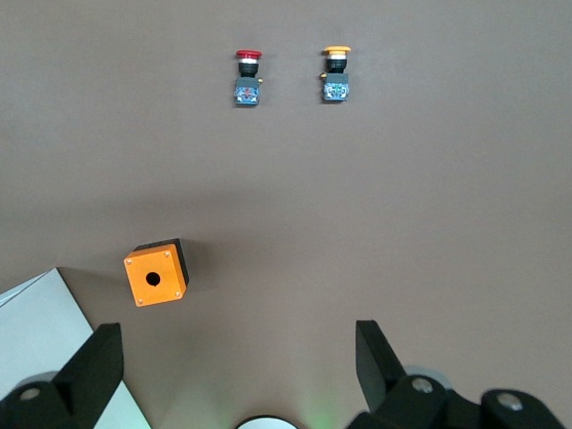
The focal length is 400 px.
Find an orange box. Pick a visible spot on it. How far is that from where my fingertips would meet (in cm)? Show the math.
Where the fingertips would meet: at (239, 328), depth ≈ 16.4 cm
Orange box: at (156, 270), depth ≈ 58.7 cm
Ahead = object depth - fingertip depth = 58.7 - 16.4 = 42.3 cm
Right of the fingertips ≈ -15.0 cm
Down from the fingertips ≈ 6.8 cm
Distance = √(ahead² + right² + down²) = √(42.3² + (-15.0)² + 6.8²) = 45.4 cm
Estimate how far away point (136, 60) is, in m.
0.598
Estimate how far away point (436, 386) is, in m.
0.101
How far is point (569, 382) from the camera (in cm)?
68.4
